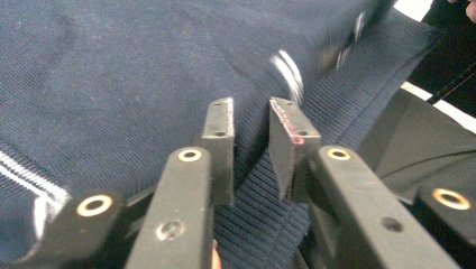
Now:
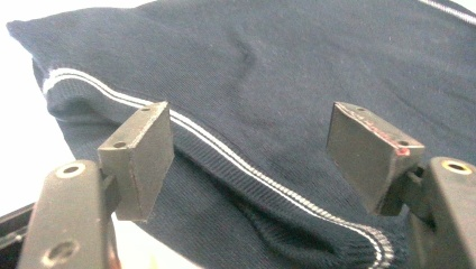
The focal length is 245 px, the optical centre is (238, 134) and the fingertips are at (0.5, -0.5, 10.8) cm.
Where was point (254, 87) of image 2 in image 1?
[67, 71]
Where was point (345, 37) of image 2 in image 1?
[198, 4]
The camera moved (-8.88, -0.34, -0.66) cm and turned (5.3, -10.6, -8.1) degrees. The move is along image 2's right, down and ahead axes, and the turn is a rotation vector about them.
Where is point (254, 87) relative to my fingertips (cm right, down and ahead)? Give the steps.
Match in image 1: (67, 71)
Lens distortion: small
With the camera's turn undone = (67, 71) rotated by (-5.3, 10.6, 8.1) degrees = (137, 82)
Disparity in x = 137 − 254 = -117 px
Pixels from centre = 137 − 238 = -101 px
Depth = (focal length × move right − pixels from centre × move ahead) / disparity = (245 × (-8.88) − (-101) × (-0.66)) / (-117) = (-2175.6 − 66.66) / (-117) = -2242.26 / (-117) = 19.2 cm
Right of the camera = (x − centre x) × depth / focal length = (254 − 238) × 19.2 / 245 = 1.3 cm
Down from the camera = (y − centre y) × depth / focal length = (87 − 134) × 19.2 / 245 = -3.7 cm
From the fingertips = (right, down, depth) − fingertips = (1.3, -3.7, 19.2) − (0.5, -0.5, 10.8) = (0.8, -3.2, 8.4) cm
Between the fingers? no
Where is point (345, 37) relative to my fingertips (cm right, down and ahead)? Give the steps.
Match in image 1: (198, 4)
Lens distortion: small
With the camera's turn undone = (198, 4) rotated by (-5.3, 10.6, 8.1) degrees = (260, 31)
Disparity in x = 260 − 345 = -85 px
Pixels from centre = 260 − 238 = 22 px
Depth = (focal length × move right − pixels from centre × move ahead) / disparity = (245 × (-8.88) − 22 × (-0.66)) / (-85) = (-2175.6 − (-14.52)) / (-85) = -2161.08 / (-85) = 25.4 cm
Right of the camera ≈ 11.3 cm
Down from the camera ≈ -10.3 cm
From the fingertips = (right, down, depth) − fingertips = (11.3, -10.3, 25.4) − (0.5, -0.5, 10.8) = (10.8, -9.8, 14.6) cm
Between the fingers? no
